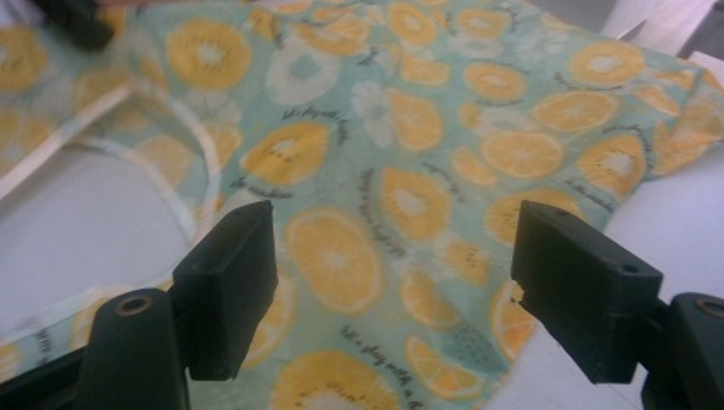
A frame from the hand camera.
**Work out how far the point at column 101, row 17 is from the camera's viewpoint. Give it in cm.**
21.4 cm.

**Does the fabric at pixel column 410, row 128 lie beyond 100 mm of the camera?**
Yes.

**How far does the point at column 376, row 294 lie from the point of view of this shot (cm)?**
16.4 cm.

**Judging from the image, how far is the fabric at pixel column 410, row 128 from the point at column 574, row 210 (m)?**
0.101 m.

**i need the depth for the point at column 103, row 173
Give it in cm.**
22.2 cm.

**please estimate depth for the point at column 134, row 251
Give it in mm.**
190 mm.

